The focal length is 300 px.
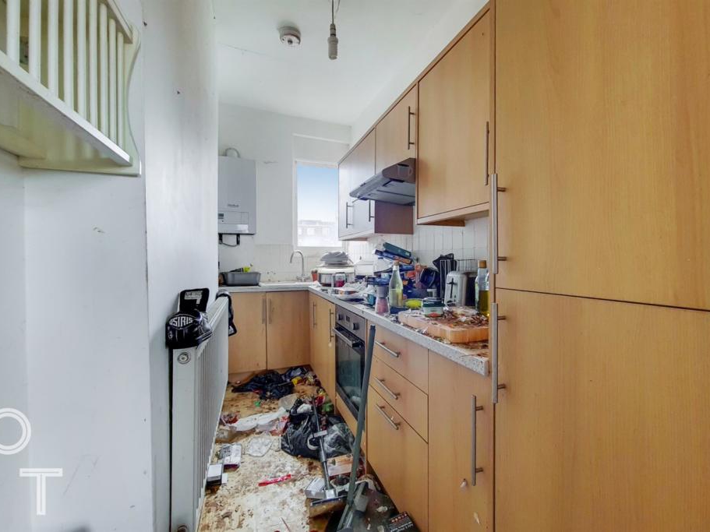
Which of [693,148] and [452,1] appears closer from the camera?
[693,148]

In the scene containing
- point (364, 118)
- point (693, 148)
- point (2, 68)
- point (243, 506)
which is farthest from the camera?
point (364, 118)

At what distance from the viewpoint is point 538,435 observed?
70 centimetres

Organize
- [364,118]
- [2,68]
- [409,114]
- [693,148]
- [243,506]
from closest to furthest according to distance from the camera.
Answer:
1. [2,68]
2. [693,148]
3. [243,506]
4. [409,114]
5. [364,118]

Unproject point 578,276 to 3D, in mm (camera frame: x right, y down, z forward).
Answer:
(473, 23, 614)

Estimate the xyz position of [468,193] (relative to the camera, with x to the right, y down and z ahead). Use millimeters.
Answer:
(470, -300, 1221)

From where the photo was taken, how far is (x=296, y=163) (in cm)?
366

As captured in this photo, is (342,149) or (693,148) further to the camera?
(342,149)

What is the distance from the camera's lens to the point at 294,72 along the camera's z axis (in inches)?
105

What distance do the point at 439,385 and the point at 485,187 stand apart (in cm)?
75

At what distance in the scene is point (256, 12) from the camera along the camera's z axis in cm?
201

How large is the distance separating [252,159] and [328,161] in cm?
89

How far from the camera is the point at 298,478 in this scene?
158cm

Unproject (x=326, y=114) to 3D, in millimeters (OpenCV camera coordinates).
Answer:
(-314, -1751, 3461)

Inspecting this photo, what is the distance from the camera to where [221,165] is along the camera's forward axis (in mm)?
3185

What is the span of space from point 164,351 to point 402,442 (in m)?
0.99

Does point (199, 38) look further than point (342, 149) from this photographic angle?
No

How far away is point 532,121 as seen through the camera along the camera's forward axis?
2.38 feet

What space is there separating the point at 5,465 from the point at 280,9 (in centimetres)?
249

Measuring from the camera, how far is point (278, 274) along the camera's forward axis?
11.7ft

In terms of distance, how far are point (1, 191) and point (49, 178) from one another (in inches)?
3.3

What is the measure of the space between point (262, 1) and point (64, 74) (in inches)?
78.3

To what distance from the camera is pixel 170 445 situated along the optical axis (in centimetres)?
87
